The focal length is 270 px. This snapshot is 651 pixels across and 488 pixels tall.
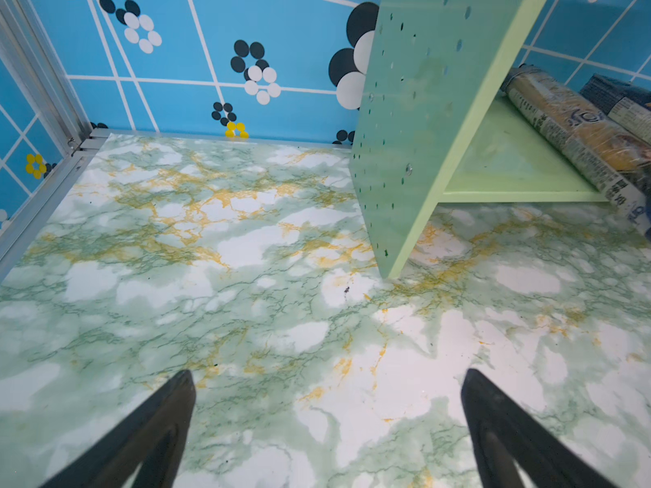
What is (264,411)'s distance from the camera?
0.222m

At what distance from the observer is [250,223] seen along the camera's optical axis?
1.092 feet

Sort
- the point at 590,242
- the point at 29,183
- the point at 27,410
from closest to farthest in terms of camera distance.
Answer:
1. the point at 27,410
2. the point at 29,183
3. the point at 590,242

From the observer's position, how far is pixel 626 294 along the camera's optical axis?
0.344 metres

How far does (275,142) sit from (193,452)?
38.8cm

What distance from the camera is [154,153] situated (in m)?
0.383

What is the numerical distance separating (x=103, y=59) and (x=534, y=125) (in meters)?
0.560

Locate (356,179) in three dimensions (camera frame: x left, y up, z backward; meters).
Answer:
(-0.045, 0.086, -0.383)

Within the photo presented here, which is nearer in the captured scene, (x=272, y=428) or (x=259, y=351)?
(x=272, y=428)

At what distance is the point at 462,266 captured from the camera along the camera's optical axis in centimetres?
33.6

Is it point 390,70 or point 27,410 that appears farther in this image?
point 390,70

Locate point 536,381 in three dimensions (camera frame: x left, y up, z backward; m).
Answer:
(-0.198, -0.121, -0.264)

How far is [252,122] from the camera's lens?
1.485 ft

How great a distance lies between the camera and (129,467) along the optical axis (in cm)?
7.0

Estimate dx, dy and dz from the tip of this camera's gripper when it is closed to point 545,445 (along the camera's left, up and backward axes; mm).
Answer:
(-50, 2, 32)

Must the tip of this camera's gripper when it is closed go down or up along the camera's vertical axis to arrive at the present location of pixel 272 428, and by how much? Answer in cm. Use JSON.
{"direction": "down", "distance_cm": 8.5}

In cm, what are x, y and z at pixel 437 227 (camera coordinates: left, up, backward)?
(-15.3, 2.2, -37.3)

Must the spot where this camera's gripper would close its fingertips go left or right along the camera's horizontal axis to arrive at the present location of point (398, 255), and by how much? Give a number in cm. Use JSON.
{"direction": "right", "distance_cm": 7.0}

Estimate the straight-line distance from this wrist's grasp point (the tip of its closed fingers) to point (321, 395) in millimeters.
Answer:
154

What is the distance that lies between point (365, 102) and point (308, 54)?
133 mm

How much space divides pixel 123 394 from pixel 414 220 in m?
0.261

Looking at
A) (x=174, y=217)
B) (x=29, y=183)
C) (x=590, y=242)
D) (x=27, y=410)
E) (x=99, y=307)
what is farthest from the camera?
(x=590, y=242)

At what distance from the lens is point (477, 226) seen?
38.3 centimetres

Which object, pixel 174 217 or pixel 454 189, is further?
pixel 174 217

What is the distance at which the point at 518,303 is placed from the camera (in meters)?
0.314

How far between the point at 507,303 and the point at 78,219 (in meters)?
0.486

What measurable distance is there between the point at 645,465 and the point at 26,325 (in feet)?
1.712
